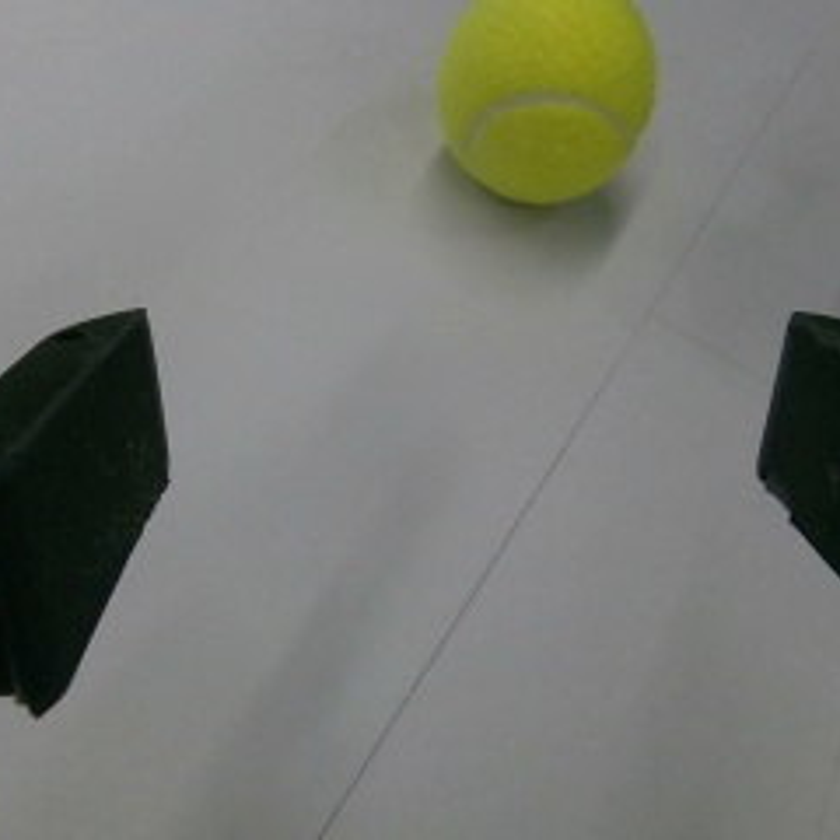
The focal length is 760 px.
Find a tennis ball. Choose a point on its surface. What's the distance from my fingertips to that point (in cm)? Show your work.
Where the fingertips would meet: pixel (449, 387), depth ≈ 10.8 cm
Tennis ball: pixel (547, 61), depth ≈ 20.5 cm
Forward = object depth − fingertip depth = 20.5 − 10.8 = 9.7 cm
Right of the fingertips ≈ 3.1 cm
Down from the fingertips ≈ -9.3 cm
Straight-line distance = √(forward² + right² + down²) = √(9.7² + 3.1² + (-9.3)²) = 13.8 cm
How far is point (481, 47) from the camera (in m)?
0.211
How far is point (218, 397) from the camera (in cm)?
20.0
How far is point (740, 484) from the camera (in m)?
0.212
